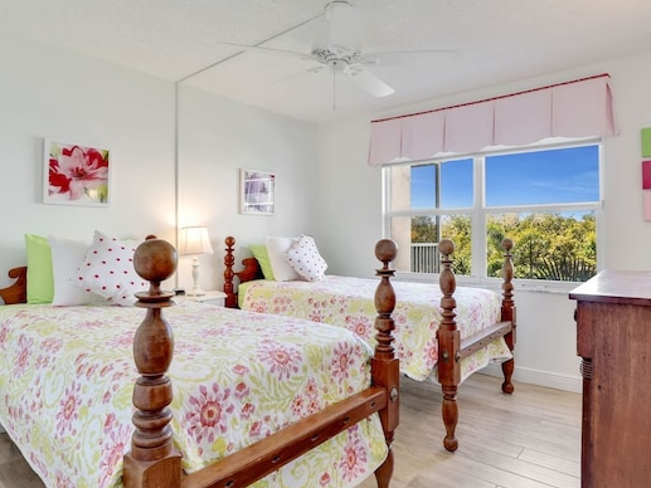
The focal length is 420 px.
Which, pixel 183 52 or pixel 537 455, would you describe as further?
pixel 183 52

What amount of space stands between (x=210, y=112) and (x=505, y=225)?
2813 millimetres

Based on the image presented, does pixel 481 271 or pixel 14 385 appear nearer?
pixel 14 385

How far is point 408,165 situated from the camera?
429cm

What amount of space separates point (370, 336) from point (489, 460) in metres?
0.92

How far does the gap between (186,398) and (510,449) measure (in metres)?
1.98

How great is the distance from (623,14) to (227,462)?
3.05m

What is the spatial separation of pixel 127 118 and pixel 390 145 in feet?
7.84

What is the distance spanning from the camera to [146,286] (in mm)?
2589

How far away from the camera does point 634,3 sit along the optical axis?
2.32 m

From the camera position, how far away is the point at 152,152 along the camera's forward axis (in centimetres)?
333

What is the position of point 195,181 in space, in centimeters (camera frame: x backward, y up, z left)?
(-365, 55, 113)

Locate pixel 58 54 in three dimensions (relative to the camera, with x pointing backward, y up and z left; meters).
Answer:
(-2.77, 1.28, 1.80)

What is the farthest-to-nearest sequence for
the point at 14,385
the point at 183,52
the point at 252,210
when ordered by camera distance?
the point at 252,210 → the point at 183,52 → the point at 14,385

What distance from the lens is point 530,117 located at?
340 centimetres

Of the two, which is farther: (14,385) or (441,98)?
(441,98)

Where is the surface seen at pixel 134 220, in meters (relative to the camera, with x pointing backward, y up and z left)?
(-3.21, 0.18, 1.48)

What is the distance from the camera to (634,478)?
1238 mm

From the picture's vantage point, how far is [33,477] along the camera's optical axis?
2.05 meters

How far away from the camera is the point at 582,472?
134cm

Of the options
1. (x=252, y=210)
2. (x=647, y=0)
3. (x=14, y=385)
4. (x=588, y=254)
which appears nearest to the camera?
(x=14, y=385)

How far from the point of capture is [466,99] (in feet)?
12.3

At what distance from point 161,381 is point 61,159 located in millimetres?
2422
